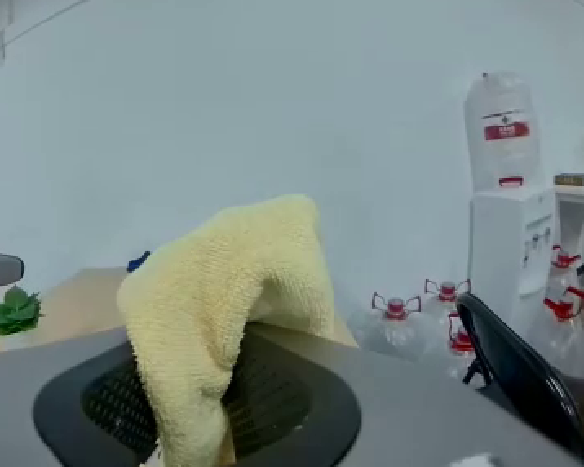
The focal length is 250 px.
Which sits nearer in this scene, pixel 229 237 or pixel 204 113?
pixel 229 237

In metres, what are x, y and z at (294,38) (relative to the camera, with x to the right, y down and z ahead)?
(0.063, -0.779, 0.847)

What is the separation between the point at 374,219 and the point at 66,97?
1494 millimetres

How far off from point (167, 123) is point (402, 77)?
3.345 ft

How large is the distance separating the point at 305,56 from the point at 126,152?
853 millimetres

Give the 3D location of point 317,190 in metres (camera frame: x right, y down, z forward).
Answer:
(0.103, -0.169, 0.997)

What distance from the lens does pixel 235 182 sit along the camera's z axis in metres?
0.93

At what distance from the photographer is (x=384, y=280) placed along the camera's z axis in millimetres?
1126

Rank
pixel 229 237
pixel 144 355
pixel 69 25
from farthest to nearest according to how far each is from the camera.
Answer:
pixel 69 25, pixel 229 237, pixel 144 355

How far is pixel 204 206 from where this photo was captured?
93.3 centimetres

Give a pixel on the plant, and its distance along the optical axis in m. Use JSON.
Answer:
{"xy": [12, 311], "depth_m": 0.273}

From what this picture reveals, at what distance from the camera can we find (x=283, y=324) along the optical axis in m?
0.10

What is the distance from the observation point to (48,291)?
63.3cm

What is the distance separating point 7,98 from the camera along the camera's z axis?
58.5 centimetres

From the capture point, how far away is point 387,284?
3.719 ft

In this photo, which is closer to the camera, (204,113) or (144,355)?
(144,355)

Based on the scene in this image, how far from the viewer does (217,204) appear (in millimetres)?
941

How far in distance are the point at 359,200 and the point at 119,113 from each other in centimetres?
107.2

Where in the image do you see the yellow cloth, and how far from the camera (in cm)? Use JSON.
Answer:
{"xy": [212, 311], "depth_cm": 7.3}

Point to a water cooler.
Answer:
[503,182]
